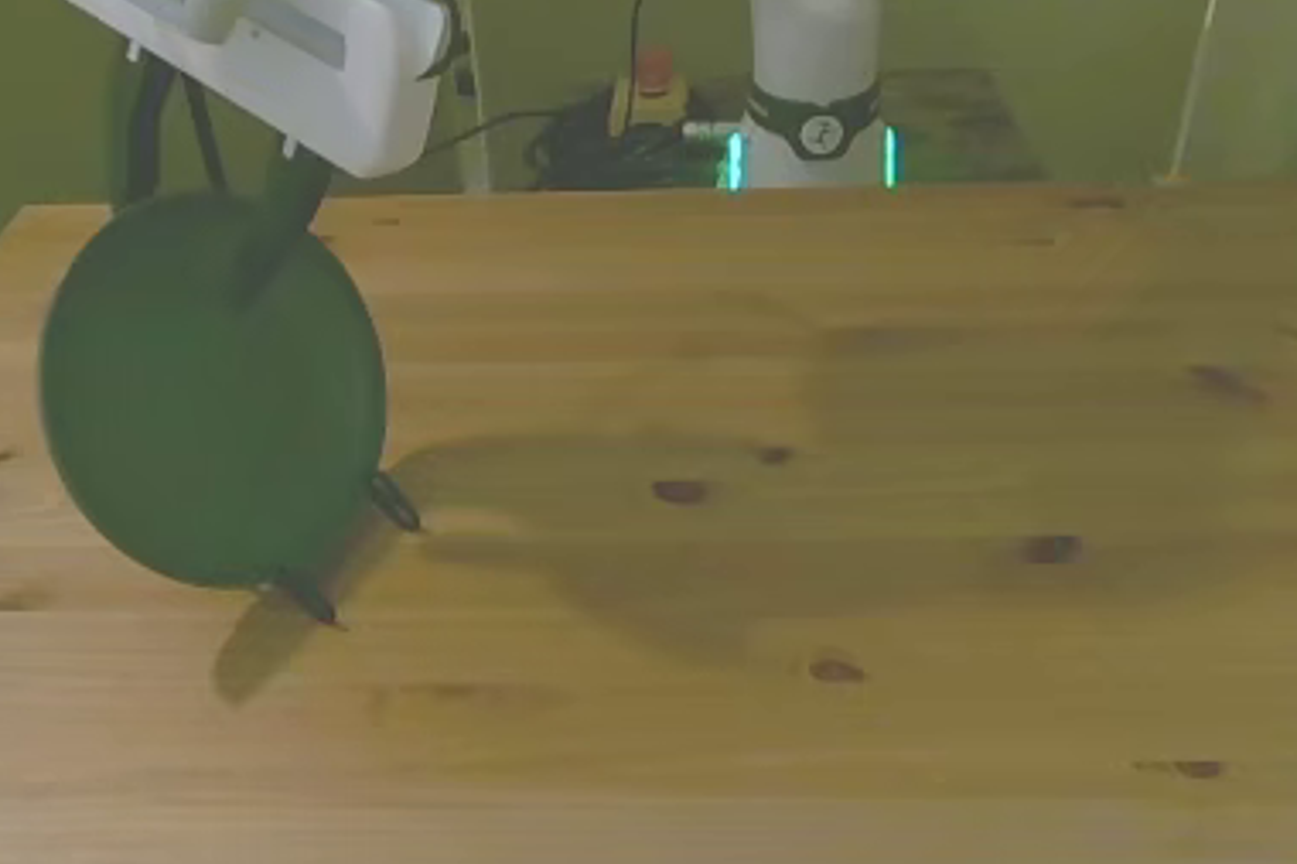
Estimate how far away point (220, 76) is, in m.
0.580
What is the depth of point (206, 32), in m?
0.578
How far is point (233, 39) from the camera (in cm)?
57.2
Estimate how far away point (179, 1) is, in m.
0.582
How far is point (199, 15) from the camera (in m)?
0.578
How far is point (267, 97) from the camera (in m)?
0.569
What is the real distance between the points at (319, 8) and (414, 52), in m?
0.044
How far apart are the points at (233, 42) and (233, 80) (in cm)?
1.6
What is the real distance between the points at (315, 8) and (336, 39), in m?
0.015
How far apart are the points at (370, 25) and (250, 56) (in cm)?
6.7
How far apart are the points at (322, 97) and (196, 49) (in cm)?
7.2
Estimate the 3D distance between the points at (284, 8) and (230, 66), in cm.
4.0
